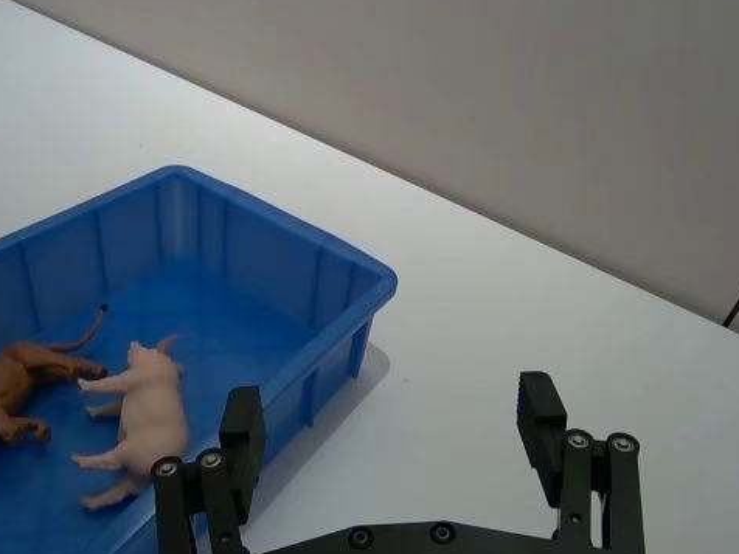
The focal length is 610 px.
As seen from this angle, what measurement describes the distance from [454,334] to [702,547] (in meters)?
0.186

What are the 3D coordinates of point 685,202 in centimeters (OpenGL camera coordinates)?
(24.4, 5.8, -46.6)

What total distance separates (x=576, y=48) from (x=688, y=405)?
0.886 feet

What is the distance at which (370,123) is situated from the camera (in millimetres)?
589

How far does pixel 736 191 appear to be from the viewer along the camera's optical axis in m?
0.443

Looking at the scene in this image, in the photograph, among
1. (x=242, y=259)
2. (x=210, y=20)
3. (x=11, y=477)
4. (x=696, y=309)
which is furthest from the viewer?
(x=210, y=20)

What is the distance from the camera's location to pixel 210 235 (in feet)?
1.351

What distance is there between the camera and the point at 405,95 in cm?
55.4

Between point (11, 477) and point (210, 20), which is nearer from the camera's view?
point (11, 477)

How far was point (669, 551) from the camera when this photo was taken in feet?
1.058

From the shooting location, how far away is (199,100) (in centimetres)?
65.1

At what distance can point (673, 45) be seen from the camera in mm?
420

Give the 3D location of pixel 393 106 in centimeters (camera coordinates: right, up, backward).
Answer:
(2.3, 16.1, -56.7)

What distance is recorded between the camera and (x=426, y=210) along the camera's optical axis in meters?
0.552

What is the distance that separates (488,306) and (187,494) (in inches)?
13.38

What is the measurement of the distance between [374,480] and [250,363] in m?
0.103

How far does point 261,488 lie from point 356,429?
6.4 cm

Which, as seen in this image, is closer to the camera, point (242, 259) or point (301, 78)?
point (242, 259)

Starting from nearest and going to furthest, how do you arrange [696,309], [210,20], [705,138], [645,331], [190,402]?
1. [190,402]
2. [705,138]
3. [645,331]
4. [696,309]
5. [210,20]

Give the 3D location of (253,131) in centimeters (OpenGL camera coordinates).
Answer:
(-11.8, 14.9, -61.7)

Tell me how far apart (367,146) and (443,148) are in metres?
0.084

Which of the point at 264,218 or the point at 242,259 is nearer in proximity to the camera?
the point at 264,218

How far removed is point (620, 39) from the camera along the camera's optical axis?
436mm
